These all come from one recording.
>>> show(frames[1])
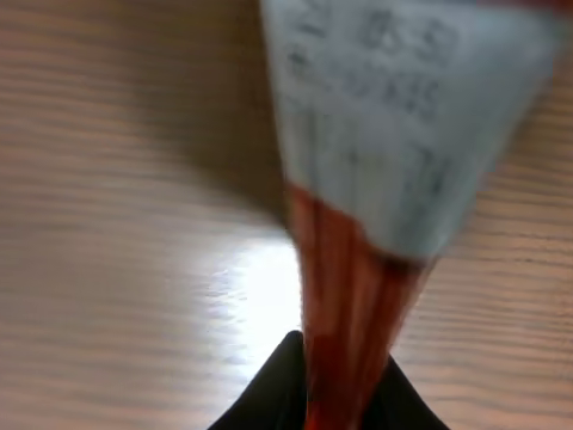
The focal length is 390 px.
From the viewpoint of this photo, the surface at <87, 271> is 0.128 m away.
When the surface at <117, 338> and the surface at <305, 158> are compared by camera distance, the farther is the surface at <117, 338>.
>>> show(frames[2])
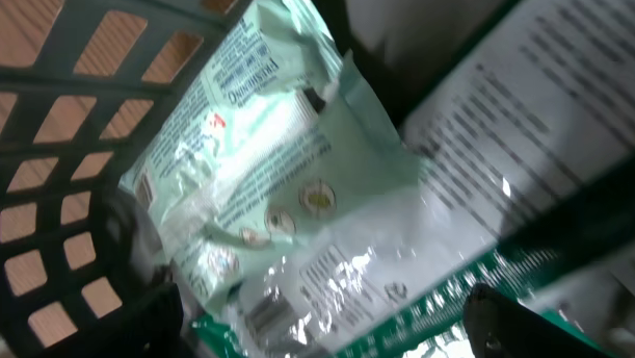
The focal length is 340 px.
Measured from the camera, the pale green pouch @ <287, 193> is 0.118 m away.
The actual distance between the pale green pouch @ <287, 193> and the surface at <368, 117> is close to 0.038 m.
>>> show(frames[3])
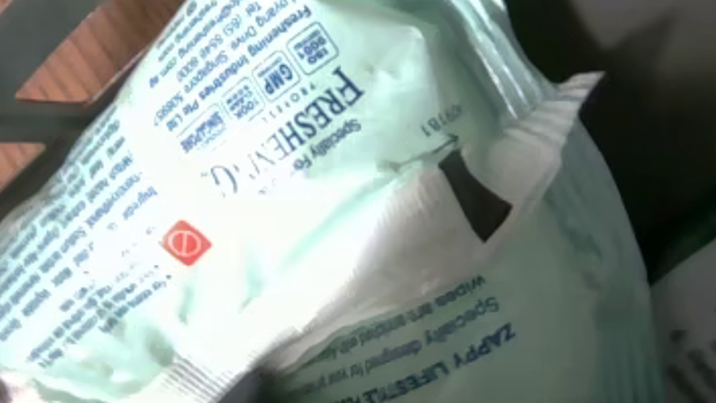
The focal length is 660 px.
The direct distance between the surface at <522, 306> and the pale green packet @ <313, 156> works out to 0.031 m.
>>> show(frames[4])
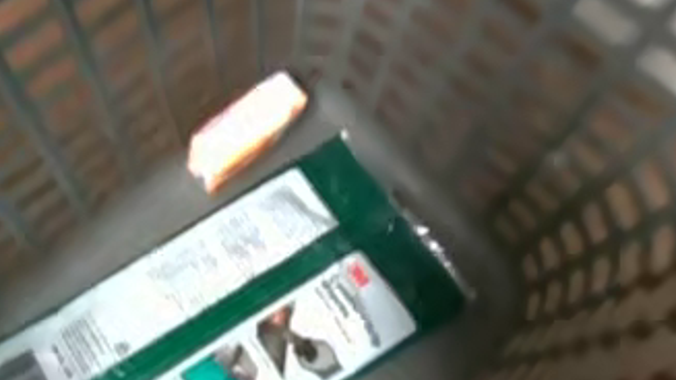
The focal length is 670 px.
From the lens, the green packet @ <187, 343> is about 0.379 m away.
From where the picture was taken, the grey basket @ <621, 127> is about 0.312 m away.
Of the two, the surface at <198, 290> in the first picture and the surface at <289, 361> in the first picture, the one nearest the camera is the surface at <289, 361> in the first picture.
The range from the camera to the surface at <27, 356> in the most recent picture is 0.361 m.
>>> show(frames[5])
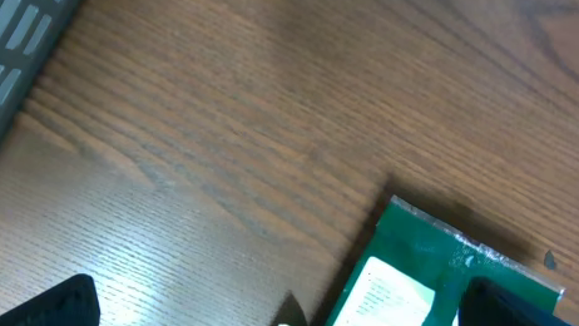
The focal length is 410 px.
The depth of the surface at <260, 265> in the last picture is 0.311 m.
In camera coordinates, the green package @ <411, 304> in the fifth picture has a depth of 0.283 m.
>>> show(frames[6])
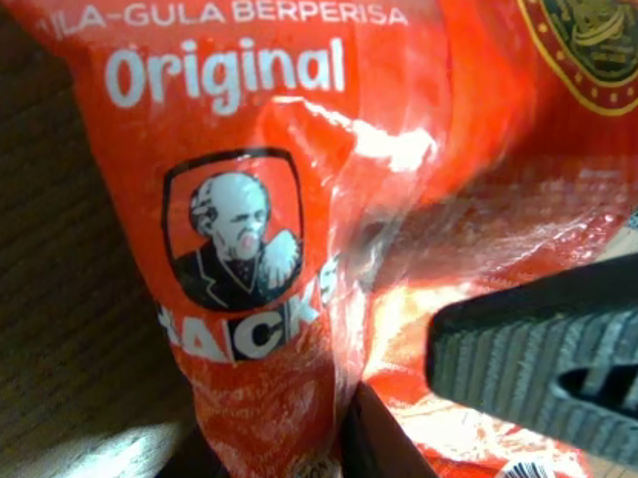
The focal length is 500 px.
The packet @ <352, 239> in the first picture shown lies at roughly 0.115 m from the camera.
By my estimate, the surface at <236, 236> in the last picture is 0.060 m from the camera.
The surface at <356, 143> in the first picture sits 0.106 m from the camera.
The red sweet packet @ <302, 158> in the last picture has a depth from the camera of 0.061 m.
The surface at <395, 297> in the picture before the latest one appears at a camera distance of 0.283 m.
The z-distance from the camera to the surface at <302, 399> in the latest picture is 0.070 m.
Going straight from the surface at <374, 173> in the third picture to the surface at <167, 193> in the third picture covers 0.031 m.
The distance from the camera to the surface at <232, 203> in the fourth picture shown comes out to 0.418 m.
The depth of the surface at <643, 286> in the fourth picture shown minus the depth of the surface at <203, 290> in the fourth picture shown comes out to -0.094 m.
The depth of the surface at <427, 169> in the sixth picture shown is 0.079 m.
